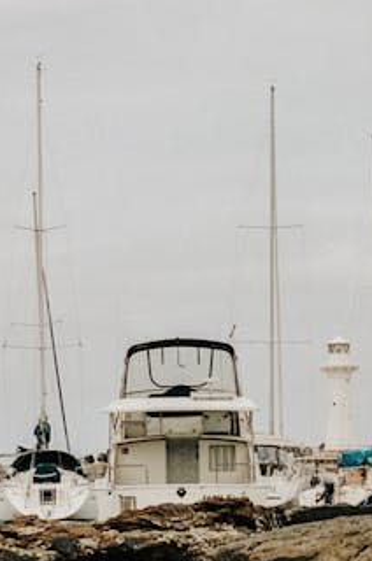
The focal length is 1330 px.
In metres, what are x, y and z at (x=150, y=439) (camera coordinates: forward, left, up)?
(38.09, 1.04, -4.58)

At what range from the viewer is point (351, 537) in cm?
1830

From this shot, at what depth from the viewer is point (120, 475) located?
38119 millimetres

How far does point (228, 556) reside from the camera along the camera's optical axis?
76.3 feet

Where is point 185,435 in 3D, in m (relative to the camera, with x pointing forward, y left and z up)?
(37.98, 0.03, -4.46)

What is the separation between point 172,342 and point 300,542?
19691 millimetres

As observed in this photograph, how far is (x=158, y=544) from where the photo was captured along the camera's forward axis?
2263 cm

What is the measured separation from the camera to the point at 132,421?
38721mm

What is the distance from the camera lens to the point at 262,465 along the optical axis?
47.8 metres

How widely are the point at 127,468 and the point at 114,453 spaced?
0.61 metres

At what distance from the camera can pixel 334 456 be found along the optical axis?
74754 millimetres

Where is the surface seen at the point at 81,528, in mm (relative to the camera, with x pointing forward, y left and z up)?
(22819, 1819, -4312)

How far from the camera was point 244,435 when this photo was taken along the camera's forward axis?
126 ft

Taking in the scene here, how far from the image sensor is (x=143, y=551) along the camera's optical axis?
22.3 metres
